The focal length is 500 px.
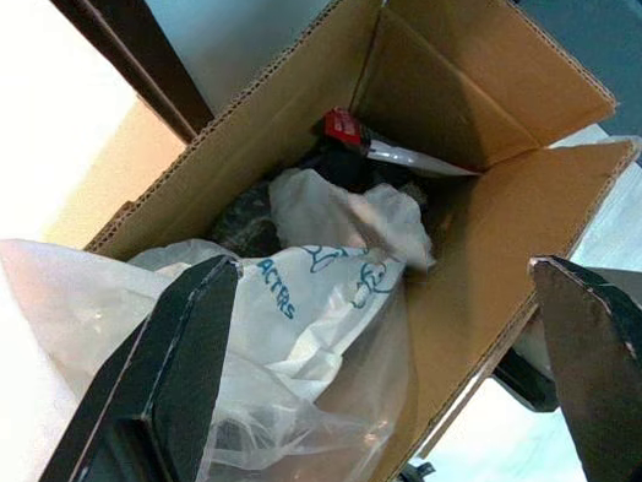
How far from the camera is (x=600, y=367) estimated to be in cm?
8.3

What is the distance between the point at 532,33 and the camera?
0.997ft

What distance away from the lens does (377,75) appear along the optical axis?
1.599 ft

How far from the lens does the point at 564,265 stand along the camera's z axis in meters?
0.099

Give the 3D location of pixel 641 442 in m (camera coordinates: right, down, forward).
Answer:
(0.047, 0.029, 0.071)

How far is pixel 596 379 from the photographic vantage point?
3.30 inches

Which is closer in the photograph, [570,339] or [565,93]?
[570,339]

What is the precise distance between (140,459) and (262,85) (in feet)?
0.817

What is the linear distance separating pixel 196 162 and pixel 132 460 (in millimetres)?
230

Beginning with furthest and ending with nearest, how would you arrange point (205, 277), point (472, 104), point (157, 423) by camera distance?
point (472, 104) → point (205, 277) → point (157, 423)

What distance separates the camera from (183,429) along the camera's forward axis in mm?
80

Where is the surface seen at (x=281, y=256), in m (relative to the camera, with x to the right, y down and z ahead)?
(-0.025, 0.010, 0.324)

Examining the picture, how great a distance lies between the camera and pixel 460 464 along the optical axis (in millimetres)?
678

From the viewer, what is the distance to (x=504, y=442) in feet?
2.248

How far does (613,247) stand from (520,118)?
1.487ft

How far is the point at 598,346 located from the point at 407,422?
0.780 ft

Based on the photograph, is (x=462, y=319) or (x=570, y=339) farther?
(x=462, y=319)

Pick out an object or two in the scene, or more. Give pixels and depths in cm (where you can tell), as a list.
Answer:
- crumpled white plastic bag (313, 286): 33.8 cm
- cardboard box (446, 90)
